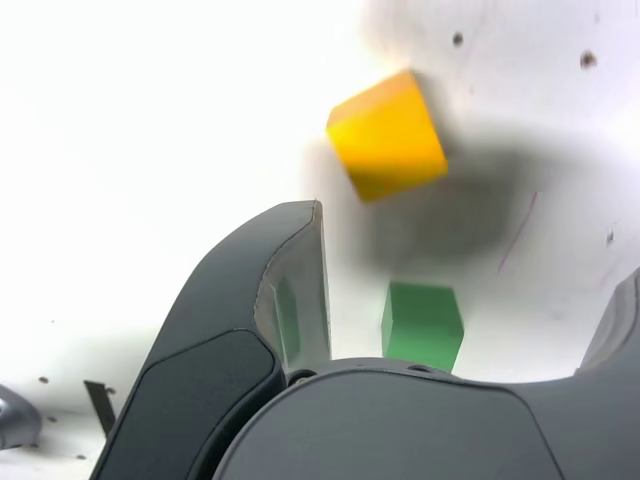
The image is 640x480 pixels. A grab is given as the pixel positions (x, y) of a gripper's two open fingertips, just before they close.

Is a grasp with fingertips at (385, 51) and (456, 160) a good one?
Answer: Yes

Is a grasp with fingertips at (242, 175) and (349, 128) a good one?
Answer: No

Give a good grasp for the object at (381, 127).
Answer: [[327, 156], [450, 99]]

